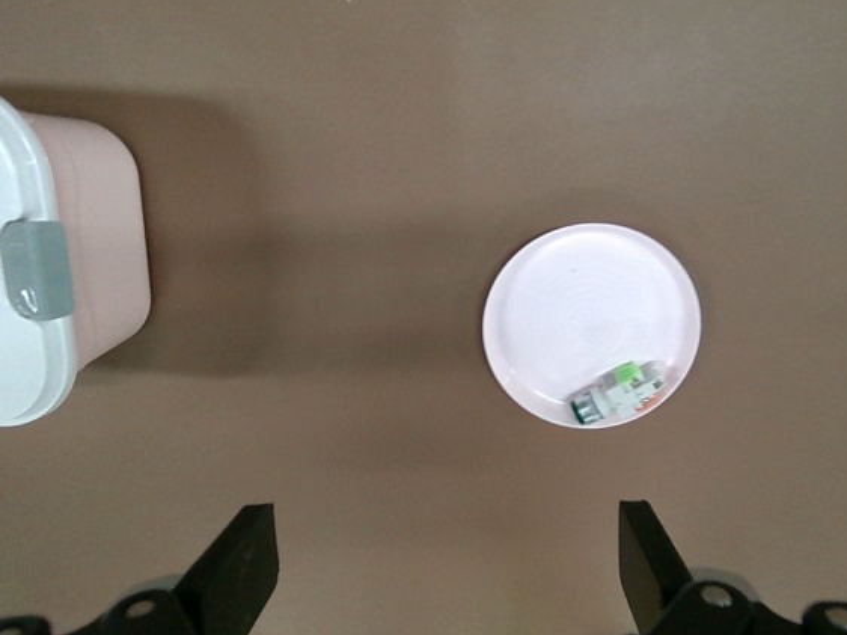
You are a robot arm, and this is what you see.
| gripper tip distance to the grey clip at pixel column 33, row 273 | 361 mm |
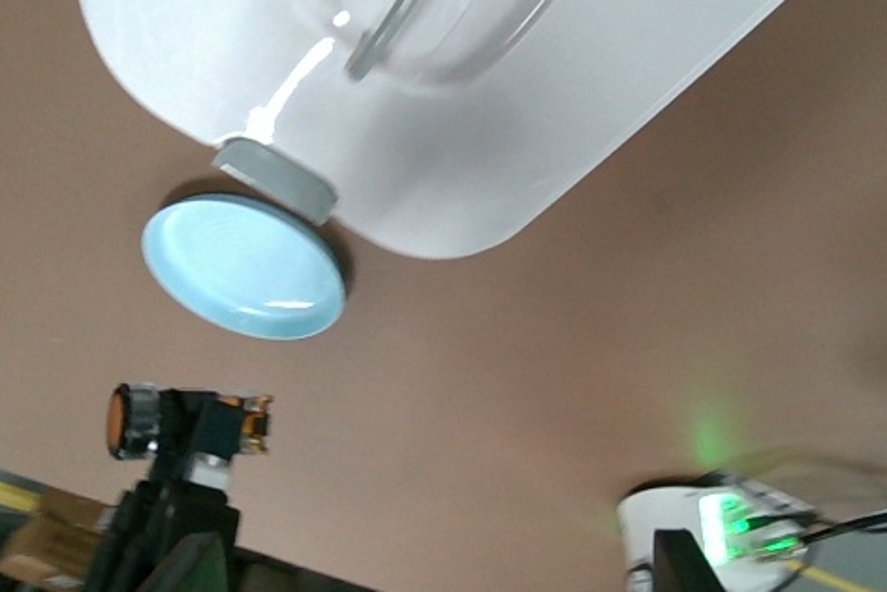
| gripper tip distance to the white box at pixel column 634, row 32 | 224 mm |
